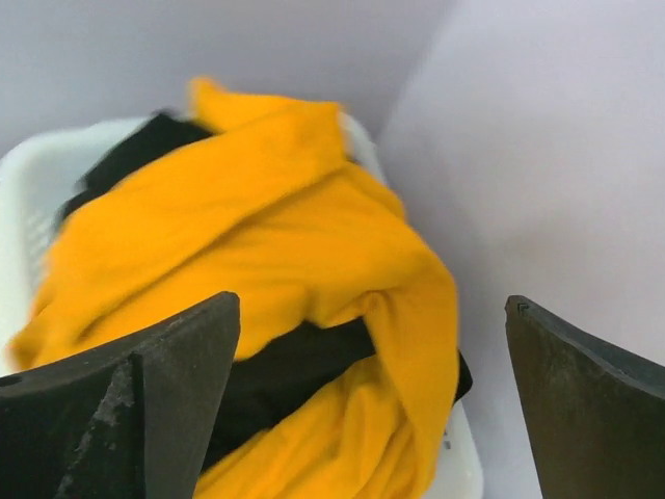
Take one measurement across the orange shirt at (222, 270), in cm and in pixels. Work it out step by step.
Real size: about 27.4 cm
Edges: (88, 173), (443, 429)
Apparent size = sqrt((443 - 88)^2 + (429 - 173)^2) = 438 px
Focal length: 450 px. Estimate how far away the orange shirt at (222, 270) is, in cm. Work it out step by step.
Distance from the camera = focal length * real size / apparent size = 450 * 27.4 / 438 = 28.2 cm
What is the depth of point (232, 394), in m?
0.26
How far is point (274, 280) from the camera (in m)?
0.25
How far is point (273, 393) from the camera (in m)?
0.27
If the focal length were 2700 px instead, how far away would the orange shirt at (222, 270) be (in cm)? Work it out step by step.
Distance from the camera = focal length * real size / apparent size = 2700 * 27.4 / 438 = 168.9 cm
